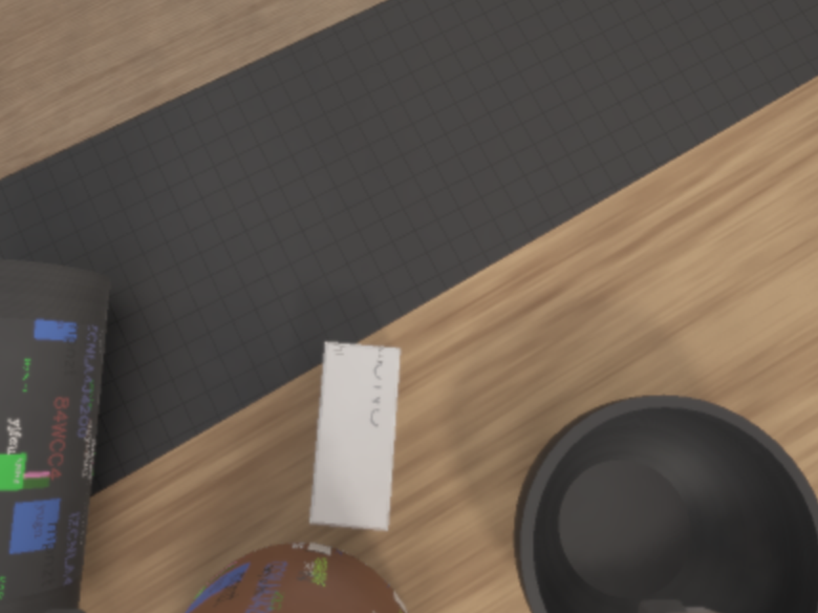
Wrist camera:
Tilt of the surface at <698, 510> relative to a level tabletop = 37 deg
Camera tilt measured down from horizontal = 81 deg
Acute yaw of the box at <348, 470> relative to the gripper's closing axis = 84 deg
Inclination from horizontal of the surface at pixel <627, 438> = 45 deg
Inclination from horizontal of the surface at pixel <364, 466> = 0 deg
